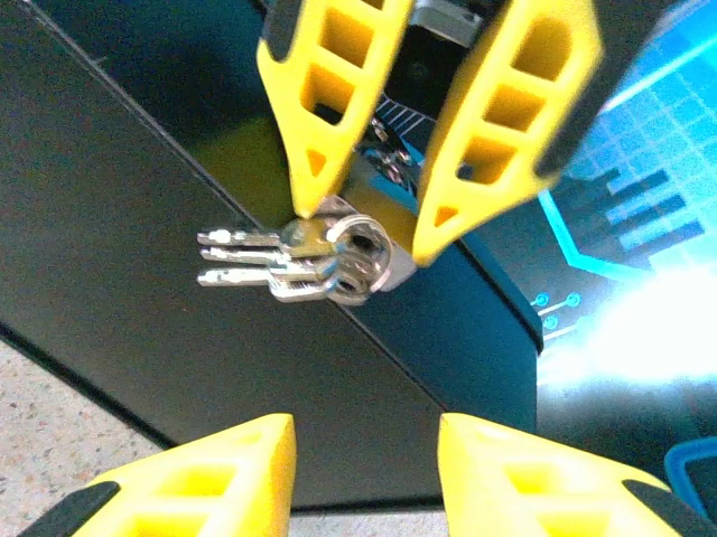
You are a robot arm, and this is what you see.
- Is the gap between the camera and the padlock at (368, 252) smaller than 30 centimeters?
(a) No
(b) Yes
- b
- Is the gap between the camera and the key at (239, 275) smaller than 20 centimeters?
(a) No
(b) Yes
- b
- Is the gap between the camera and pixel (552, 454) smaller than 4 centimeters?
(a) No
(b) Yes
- a
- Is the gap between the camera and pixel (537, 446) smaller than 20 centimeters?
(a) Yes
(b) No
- a
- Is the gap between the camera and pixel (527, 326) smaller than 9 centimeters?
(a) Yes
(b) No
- b
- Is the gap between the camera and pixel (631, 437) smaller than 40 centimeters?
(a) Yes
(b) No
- b
